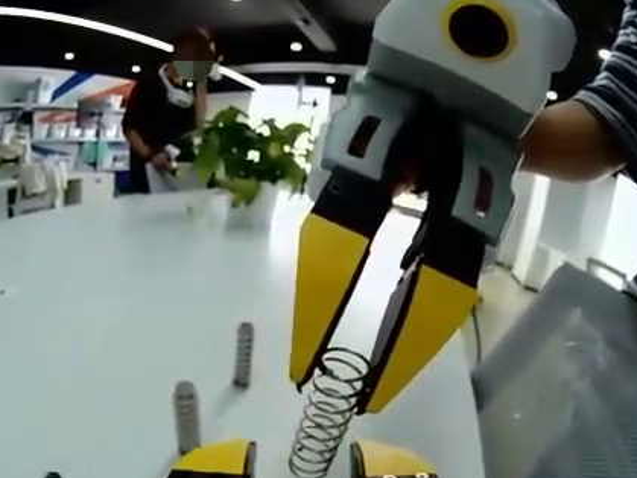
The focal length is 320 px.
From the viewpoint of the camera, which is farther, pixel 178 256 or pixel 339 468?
pixel 178 256

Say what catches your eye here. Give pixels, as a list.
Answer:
- grey mesh chair (619, 419)
- spring (326, 425)

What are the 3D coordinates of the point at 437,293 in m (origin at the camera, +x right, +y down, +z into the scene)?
(0.036, 0.015, 0.091)

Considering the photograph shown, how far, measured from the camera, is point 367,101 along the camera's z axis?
12.7 centimetres

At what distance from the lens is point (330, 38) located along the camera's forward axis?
4.03 meters

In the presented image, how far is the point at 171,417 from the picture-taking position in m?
0.19

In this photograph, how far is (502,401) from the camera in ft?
0.88

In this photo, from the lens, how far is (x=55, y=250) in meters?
0.47

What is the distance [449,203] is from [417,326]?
0.05 metres

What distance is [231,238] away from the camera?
71.4cm

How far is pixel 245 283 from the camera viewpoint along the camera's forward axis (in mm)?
464

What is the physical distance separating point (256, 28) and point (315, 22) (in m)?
0.94

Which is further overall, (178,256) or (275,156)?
(275,156)

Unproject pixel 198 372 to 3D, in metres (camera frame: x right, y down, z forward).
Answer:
(-0.104, 0.112, 0.246)

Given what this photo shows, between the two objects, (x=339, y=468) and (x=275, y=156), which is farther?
(x=275, y=156)

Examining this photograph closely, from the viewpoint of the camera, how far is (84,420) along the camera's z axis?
15.6 centimetres

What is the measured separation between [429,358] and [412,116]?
0.10 m

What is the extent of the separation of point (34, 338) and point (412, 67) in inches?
14.99
